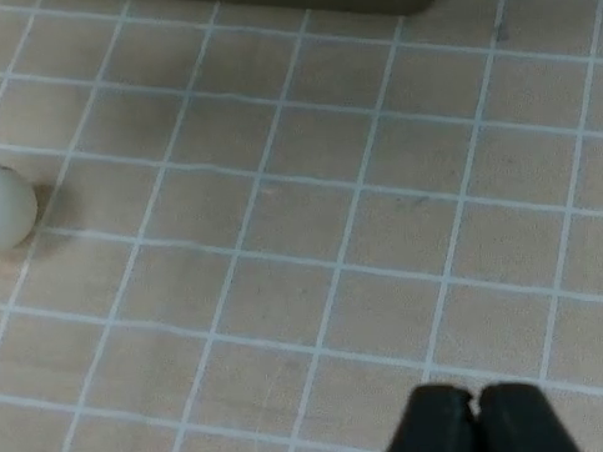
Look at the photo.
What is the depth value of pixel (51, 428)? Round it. About 50cm
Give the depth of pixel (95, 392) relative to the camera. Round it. About 50cm
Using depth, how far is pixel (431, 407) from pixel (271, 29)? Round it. About 47cm
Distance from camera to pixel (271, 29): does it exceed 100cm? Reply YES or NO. NO
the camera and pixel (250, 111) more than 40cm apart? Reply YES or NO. YES
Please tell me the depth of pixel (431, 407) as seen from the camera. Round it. About 11cm
